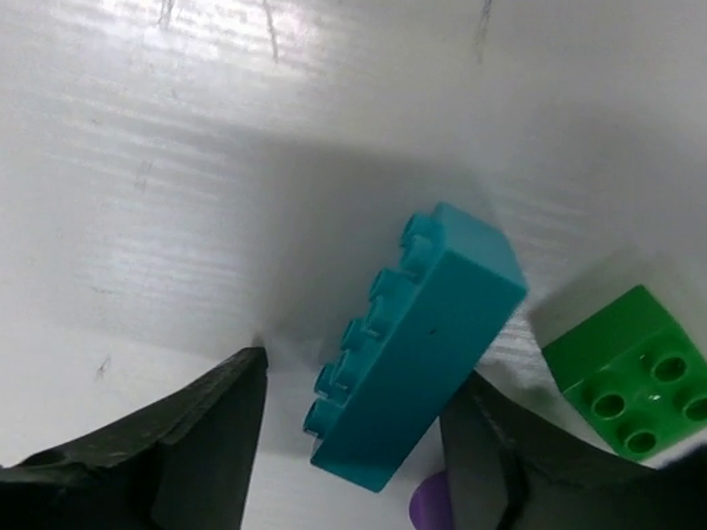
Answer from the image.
To stop the green lego seen at [639, 371] from being pushed sideways into the teal lego seen at [419, 348], which side of the green lego seen at [639, 371] should a stopper go on, right or left, as the camera sees it?
(a) left (b) right

a

In image terms, which way, right or left, should the gripper shift to go from the green lego seen at [639, 371] over to the teal lego seen at [419, 348]?
(a) left (b) right

a

